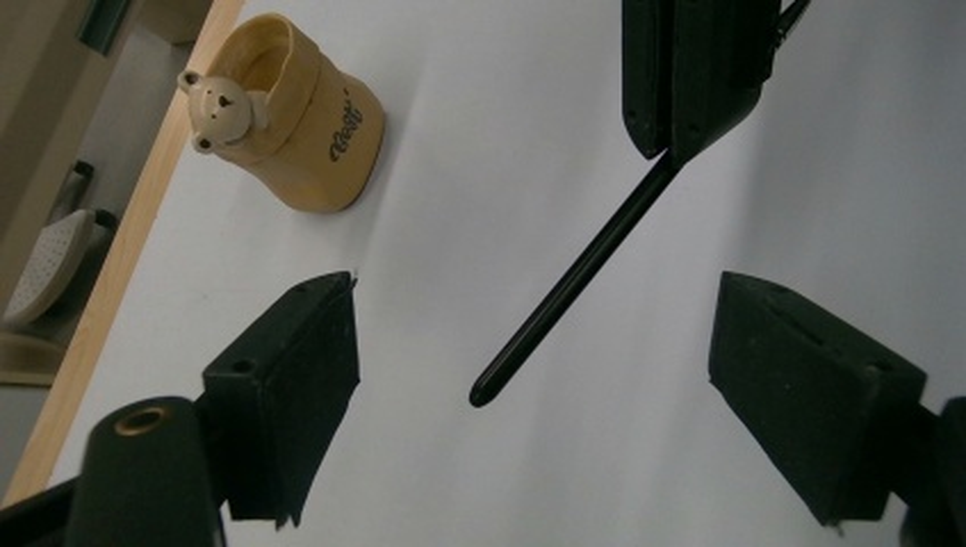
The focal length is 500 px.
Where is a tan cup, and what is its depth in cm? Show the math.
Position in the image: (310, 153)
Endpoints: (214, 60), (370, 171)
Size in the image = sqrt((370 - 214)^2 + (171 - 60)^2) = 191 px
True size ≈ 10.1 cm
Depth = focal length * true size / size in the image = 500 * 10.1 / 191 = 26.4 cm
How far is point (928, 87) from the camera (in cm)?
17.9
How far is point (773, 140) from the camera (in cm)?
19.9
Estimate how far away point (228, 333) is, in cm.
31.5
